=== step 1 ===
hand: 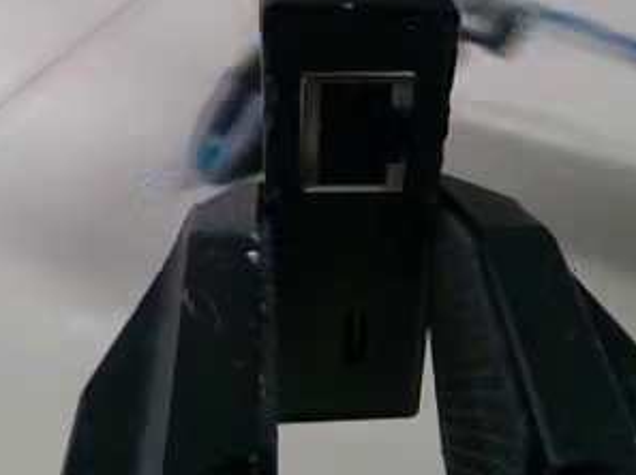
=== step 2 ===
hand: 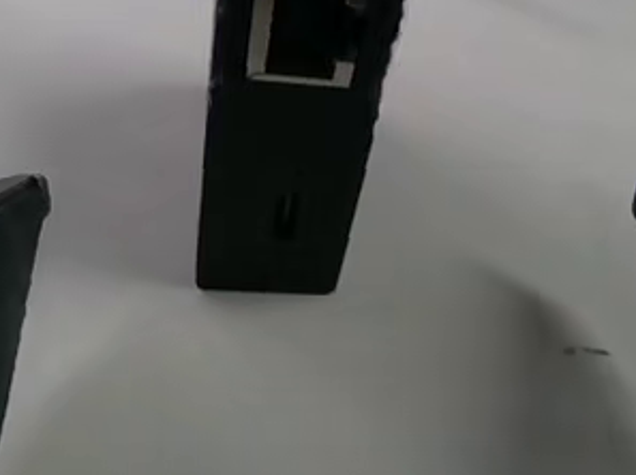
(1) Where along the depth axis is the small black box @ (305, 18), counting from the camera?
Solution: Around 87mm
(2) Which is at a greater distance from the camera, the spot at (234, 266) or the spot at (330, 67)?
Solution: The spot at (234, 266)
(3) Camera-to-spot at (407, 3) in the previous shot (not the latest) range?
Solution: Around 84mm
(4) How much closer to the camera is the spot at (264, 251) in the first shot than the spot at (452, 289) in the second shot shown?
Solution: 39mm
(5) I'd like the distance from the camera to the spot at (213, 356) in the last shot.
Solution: Around 109mm
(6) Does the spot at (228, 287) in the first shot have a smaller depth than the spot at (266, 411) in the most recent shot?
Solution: Yes
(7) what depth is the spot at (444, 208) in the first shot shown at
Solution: Around 92mm
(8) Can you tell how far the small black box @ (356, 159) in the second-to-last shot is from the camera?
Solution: Around 88mm
